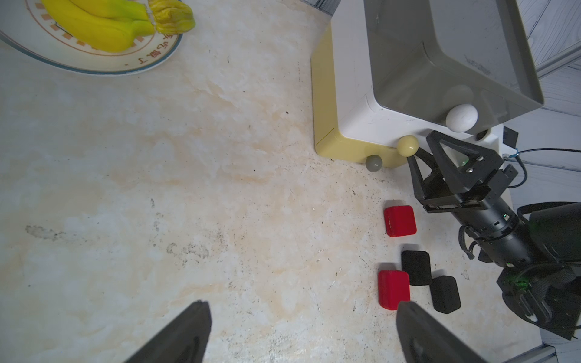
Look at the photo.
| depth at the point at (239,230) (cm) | 28.0 |
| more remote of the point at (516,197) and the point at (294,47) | point at (516,197) |
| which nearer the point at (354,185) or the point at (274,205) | point at (274,205) |
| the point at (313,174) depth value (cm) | 34.5 |
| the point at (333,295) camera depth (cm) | 31.8 |
